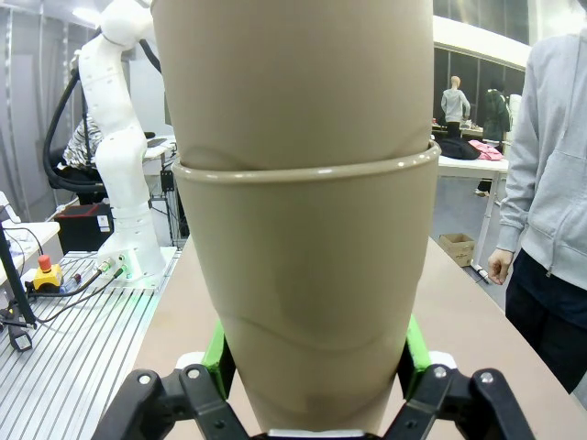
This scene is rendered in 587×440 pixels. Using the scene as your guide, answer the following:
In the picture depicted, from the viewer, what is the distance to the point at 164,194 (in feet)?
7.87

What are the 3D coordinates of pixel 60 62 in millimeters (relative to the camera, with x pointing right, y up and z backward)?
(-3095, 2262, -3199)

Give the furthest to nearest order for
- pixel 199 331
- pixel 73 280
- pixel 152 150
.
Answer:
pixel 152 150, pixel 73 280, pixel 199 331

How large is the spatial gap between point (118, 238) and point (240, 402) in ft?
2.12

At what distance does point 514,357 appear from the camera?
15.85 inches

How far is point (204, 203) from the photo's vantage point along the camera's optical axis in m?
0.07

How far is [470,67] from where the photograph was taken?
5.20 m

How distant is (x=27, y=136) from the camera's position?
2.85m

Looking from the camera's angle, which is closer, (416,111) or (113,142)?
(416,111)

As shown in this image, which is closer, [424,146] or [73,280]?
[424,146]

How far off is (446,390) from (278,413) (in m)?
0.05

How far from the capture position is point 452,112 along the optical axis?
4797 mm

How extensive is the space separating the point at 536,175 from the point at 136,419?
2.866ft

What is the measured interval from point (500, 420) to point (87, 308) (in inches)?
34.73

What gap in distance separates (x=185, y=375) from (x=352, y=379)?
0.163ft

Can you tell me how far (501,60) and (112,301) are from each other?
282.16 inches

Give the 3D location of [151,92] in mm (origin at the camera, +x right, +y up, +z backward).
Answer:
(-2182, 2175, -4472)

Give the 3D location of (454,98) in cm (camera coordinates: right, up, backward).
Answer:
(265.1, 221.6, -469.8)

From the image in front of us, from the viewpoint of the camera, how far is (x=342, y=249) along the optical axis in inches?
2.64

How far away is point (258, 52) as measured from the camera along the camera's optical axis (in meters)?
0.05

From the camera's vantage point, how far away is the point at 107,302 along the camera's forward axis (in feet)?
2.46

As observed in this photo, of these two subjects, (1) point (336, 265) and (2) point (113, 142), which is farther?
(2) point (113, 142)

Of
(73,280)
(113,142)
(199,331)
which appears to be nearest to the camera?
(199,331)
